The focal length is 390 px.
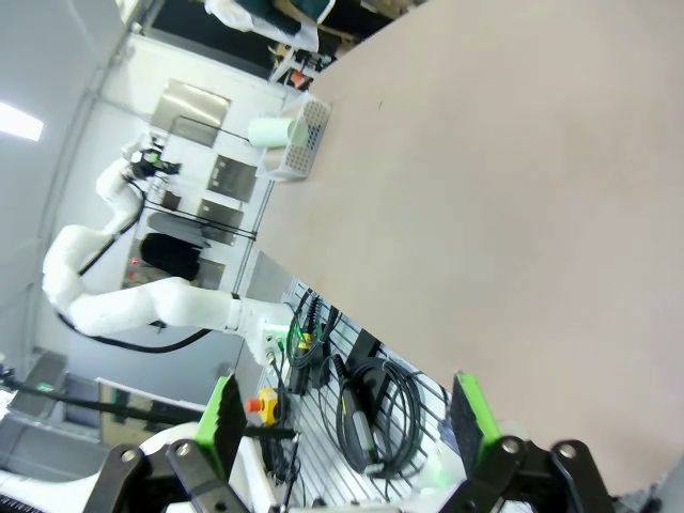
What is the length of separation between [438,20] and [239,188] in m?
3.96

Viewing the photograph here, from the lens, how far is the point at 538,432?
0.841ft

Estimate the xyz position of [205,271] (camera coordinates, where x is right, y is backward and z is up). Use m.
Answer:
(-1.585, -4.283, -0.028)

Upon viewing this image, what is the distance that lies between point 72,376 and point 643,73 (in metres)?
5.01

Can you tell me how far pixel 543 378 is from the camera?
0.27 m

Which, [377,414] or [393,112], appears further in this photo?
[377,414]

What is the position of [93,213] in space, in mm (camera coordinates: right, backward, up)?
(-2763, -3649, 622)

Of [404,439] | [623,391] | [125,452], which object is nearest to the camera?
[125,452]

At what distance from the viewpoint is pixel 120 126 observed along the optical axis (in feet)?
11.73

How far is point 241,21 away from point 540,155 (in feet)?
7.63

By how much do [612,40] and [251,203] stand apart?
4313mm

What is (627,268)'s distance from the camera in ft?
0.74

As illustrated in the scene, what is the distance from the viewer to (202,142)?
3.98m

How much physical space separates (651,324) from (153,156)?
1230mm

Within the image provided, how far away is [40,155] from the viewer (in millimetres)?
2640

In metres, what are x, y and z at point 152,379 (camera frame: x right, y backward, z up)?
(-2.202, -3.984, -1.271)

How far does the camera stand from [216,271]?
4.33 m

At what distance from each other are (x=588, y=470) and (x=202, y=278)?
452.8cm

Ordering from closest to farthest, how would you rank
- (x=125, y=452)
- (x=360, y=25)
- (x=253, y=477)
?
(x=125, y=452), (x=253, y=477), (x=360, y=25)

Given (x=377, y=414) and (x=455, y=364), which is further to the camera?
(x=377, y=414)

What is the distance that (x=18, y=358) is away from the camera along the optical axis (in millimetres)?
3056

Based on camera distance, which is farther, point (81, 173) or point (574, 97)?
point (81, 173)

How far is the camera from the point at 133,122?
3630mm
